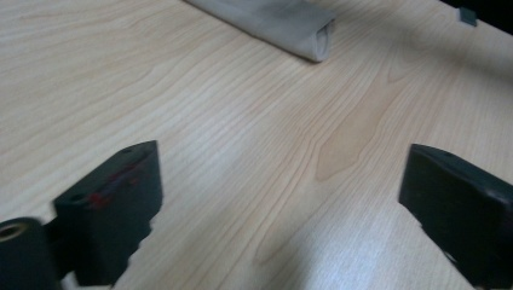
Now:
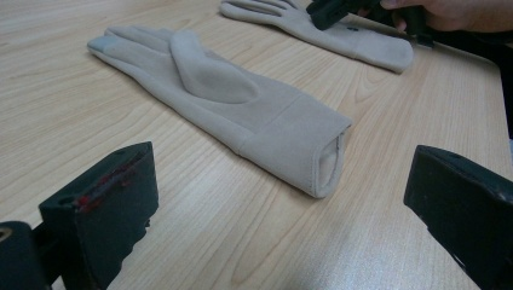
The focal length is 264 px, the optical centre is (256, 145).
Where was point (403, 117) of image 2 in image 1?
[436, 104]
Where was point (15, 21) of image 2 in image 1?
out of view
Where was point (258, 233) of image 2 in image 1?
[281, 215]
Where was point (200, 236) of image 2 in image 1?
[223, 212]
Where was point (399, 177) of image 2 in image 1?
hidden
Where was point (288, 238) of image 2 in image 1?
[311, 223]
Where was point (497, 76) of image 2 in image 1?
out of view
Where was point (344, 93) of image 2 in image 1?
[376, 71]
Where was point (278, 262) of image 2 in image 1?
[301, 246]
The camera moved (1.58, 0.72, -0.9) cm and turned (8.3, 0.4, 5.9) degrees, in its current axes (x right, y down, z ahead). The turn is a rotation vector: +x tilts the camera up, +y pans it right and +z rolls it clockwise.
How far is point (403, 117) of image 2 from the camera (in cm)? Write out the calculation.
In image 1: (436, 104)
Lens distortion: small
Without the rotation = (436, 104) rotated by (-8.3, -0.4, -5.9) degrees = (427, 125)
Parallax in x = 427 - 403 = 24 px
Pixels from centre = 427 - 256 = 171 px
Depth = (focal length · move right - pixels from centre · move ahead) / parallax = (264 · 1.58 - 171 · (-0.9)) / 24 = (417.12 - (-153.9)) / 24 = 571.02 / 24 = 23.8 cm
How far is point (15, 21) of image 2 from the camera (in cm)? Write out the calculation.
In image 1: out of view, so can't triangulate
Estimated depth ≈ 26.4 cm
